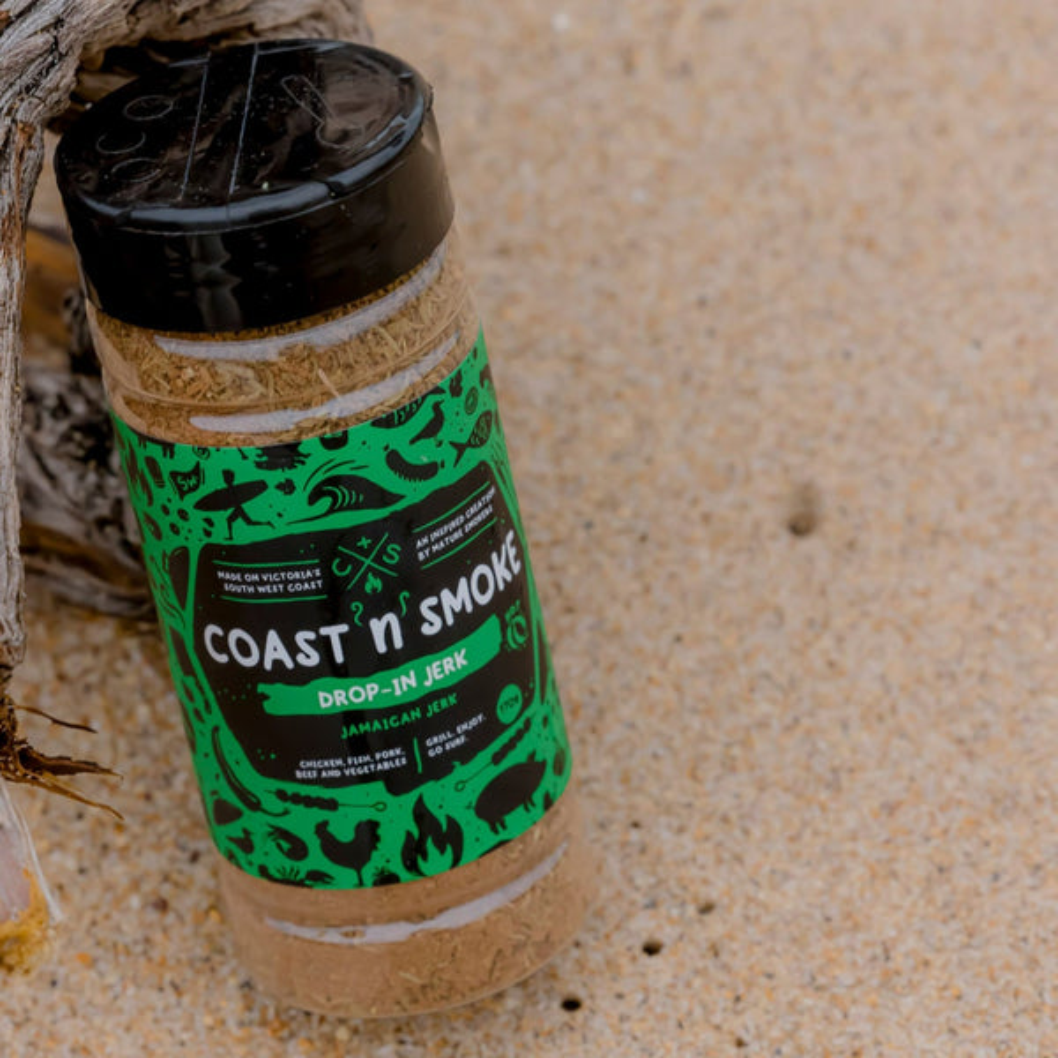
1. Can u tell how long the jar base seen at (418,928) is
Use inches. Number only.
2.5
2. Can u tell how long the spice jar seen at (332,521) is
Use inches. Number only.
6.4
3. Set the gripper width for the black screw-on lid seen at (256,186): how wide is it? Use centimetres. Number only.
6.0
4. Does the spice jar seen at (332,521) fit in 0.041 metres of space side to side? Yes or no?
no
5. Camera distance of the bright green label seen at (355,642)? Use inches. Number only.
17.1
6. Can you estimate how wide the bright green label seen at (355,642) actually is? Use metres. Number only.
0.063
